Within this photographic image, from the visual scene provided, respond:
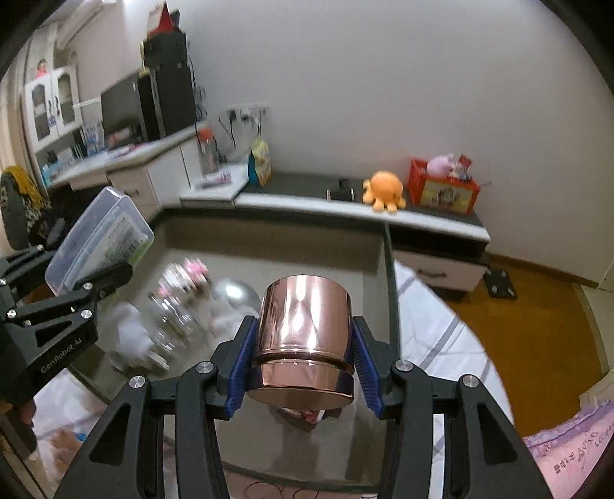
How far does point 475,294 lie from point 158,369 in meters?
1.422

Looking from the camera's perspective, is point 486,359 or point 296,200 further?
point 296,200

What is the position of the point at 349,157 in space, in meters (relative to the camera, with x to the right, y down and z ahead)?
(0.240, -0.532, 1.095)

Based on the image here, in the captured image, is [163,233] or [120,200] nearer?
[120,200]

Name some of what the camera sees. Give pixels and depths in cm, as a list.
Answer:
- copper cup (303, 338): 9.2 cm

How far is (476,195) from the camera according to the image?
841 millimetres

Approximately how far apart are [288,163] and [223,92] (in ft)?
1.799

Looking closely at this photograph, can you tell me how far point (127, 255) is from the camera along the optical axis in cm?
14.5

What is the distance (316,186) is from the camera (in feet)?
3.532

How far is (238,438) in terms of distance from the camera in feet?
0.426

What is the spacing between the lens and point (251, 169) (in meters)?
1.054

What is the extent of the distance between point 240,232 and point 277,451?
0.224 m

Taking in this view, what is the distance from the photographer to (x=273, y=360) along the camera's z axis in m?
0.090

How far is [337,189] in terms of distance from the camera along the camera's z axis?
104.2 cm

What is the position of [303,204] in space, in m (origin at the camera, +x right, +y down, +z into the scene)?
(0.005, -0.238, 0.948)

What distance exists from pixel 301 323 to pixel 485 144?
1350 millimetres

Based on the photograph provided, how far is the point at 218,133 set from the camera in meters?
1.113

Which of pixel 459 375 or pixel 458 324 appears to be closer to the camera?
pixel 459 375
